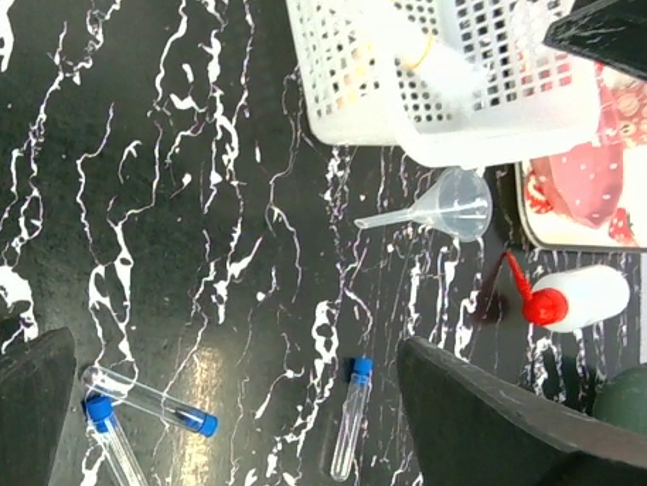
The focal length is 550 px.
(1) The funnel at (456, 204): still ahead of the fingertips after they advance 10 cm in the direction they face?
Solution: Yes
